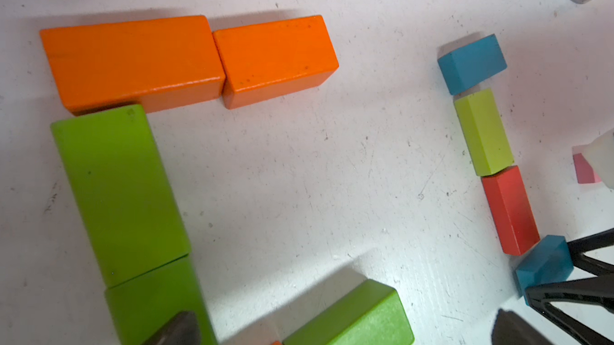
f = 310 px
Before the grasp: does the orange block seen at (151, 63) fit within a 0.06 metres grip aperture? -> yes
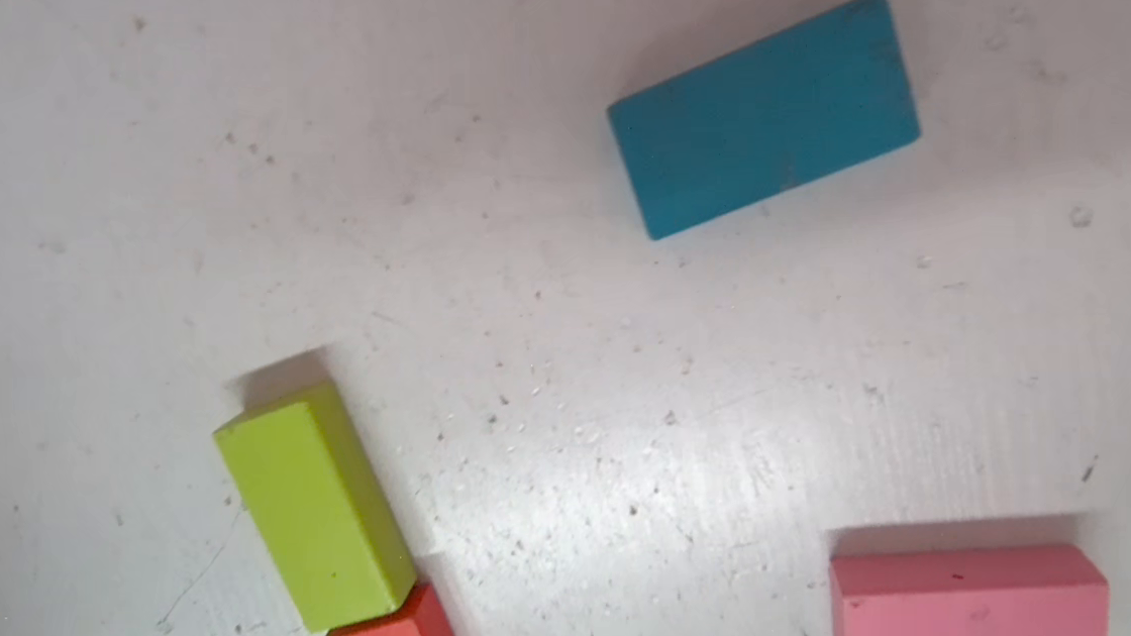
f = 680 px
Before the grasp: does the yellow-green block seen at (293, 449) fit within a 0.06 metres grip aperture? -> yes
